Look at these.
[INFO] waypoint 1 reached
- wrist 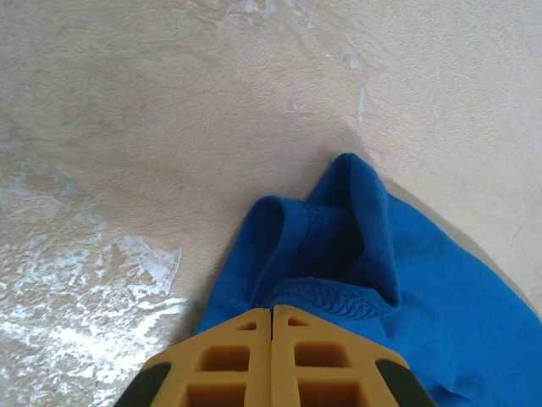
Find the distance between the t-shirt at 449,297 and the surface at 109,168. roughly 180 millimetres
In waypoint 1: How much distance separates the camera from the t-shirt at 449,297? That's 180 millimetres.
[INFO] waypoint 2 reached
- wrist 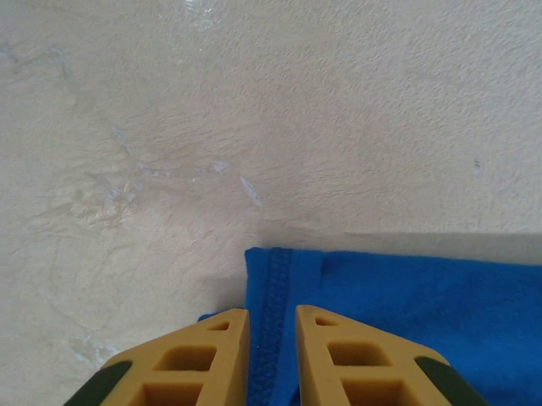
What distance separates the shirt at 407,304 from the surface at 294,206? That's roughly 51 millimetres.
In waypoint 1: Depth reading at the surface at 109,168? It's roughly 99 millimetres from the lens.
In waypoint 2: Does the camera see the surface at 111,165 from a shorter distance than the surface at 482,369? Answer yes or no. no
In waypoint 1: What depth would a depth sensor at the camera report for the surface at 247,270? That's 121 millimetres.
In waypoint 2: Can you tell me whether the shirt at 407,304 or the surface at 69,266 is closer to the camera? That would be the shirt at 407,304.
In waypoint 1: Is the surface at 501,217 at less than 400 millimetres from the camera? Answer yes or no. yes
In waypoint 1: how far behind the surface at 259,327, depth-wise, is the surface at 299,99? The surface at 299,99 is 43 millimetres farther back.
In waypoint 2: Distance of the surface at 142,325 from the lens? 155 millimetres or so.
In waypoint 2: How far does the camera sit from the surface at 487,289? Its depth is about 103 millimetres.
